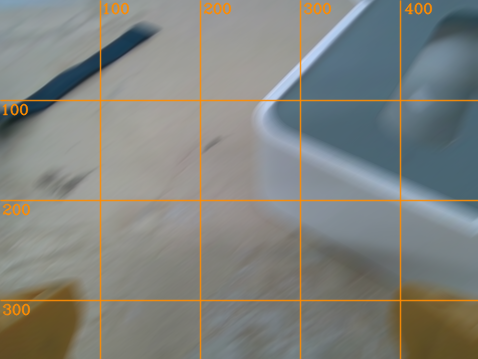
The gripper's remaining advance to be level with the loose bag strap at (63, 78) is 20.2 cm.
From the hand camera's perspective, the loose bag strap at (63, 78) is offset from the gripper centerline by 3.7 cm up.
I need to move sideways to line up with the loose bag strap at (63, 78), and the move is 14.7 cm to the left.
